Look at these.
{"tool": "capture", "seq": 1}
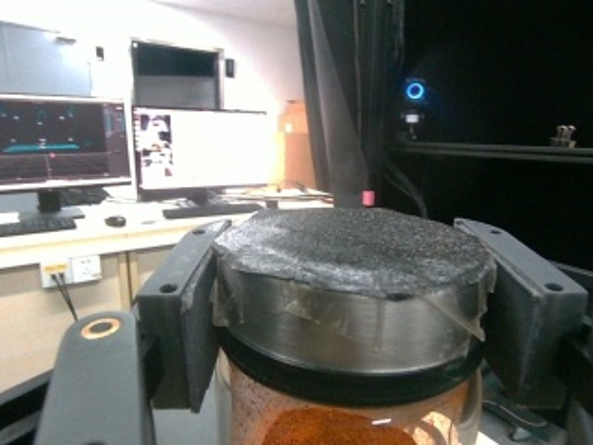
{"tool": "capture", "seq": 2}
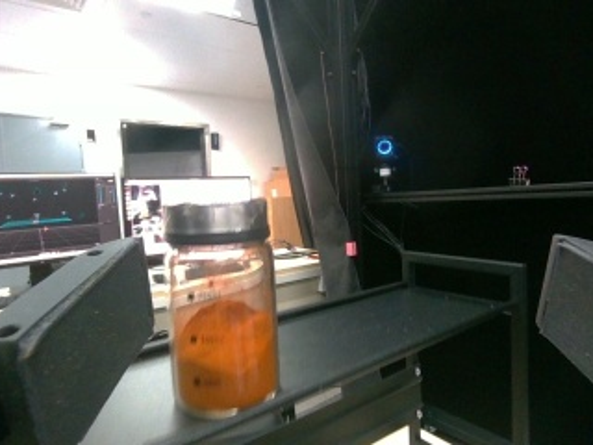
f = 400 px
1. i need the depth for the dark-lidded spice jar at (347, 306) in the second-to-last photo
The dark-lidded spice jar at (347, 306) in the second-to-last photo sits about 67 millimeters away.
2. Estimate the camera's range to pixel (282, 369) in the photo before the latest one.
Depth: 72 millimeters.
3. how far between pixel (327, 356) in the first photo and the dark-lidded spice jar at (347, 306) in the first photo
Estimated: 10 millimeters.
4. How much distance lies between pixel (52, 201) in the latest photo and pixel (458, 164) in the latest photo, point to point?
~1550 millimeters
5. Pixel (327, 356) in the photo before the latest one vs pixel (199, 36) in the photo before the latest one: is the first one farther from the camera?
No.
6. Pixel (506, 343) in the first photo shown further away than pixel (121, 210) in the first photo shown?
No.
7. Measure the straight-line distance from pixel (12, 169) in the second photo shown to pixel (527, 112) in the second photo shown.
3973 millimeters or so.
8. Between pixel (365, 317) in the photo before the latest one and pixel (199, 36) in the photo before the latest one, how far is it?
Around 4636 millimeters, point to point.
